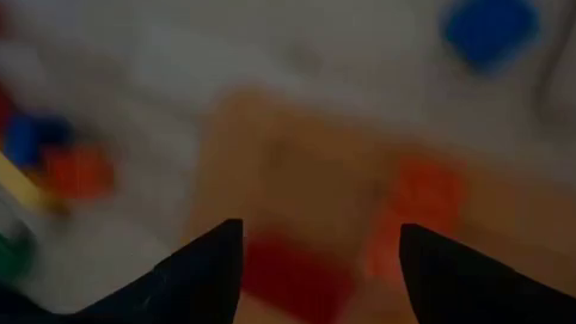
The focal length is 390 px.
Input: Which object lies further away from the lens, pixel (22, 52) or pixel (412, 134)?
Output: Pixel (22, 52)
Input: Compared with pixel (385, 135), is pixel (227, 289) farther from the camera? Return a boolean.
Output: False
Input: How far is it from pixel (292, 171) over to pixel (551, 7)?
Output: 15.5 cm
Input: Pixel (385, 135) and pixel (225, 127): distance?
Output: 9.8 cm
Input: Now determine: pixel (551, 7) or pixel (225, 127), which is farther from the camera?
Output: Pixel (225, 127)
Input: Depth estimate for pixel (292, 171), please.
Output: 23.4 cm
